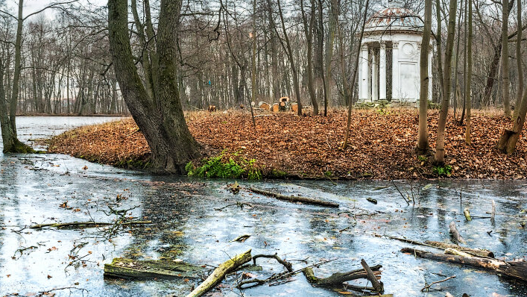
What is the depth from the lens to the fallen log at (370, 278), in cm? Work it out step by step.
Edge pixels: (361, 259), (382, 293)
True span parallel to the image plane ≈ 36.4 cm
Apparent span = sqrt((382 - 361)^2 + (293 - 259)^2) = 40 px
Focal length ≈ 580 px
Distance = focal length * true span / apparent span = 580 * 36.4 / 40 = 527.8 cm
